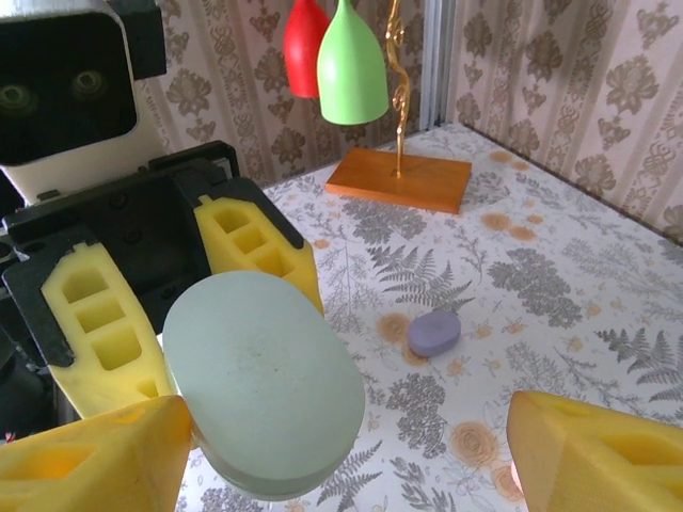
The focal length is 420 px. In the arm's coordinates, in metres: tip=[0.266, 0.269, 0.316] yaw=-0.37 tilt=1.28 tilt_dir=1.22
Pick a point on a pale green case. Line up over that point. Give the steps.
Pale green case: pixel (260, 373)
Going straight down, the gripper lands at: (350, 415)
Offset right in the image ~ -0.020 m
Offset up in the image ~ 0.008 m
Image right, in the arm's axes = (cos(yaw), sin(yaw)) = (cos(-0.37), sin(-0.37)) = (0.932, -0.362)
Image up, in the arm's axes = (-sin(yaw), cos(yaw)) = (0.362, 0.932)
Move = offset right * image right + offset up * image up = -0.020 * (0.932, -0.362) + 0.008 * (0.362, 0.932) = (-0.016, 0.015) m
Goal = tip + move = (0.266, 0.269) + (-0.016, 0.015) = (0.250, 0.284) m
Length of the move = sqrt((-0.016)**2 + 0.015**2) = 0.022 m
Lined up to begin with (within 0.02 m)? 0.022 >= 0.02, so no
